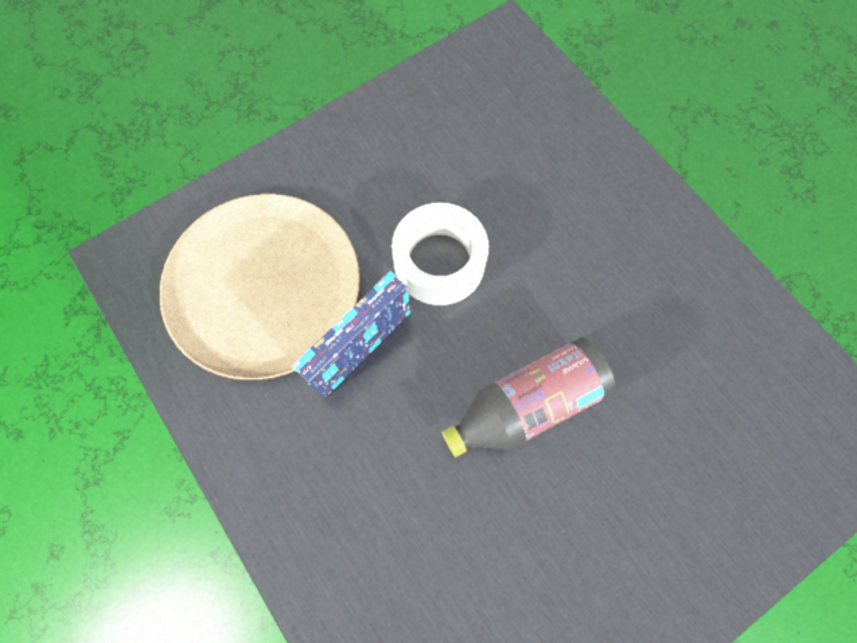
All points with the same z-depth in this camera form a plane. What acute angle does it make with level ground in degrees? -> 18°
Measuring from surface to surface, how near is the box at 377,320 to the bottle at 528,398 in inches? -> 5 in
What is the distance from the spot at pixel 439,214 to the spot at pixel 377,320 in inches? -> 6 in
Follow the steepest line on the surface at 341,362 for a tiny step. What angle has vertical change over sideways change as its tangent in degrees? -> 90°
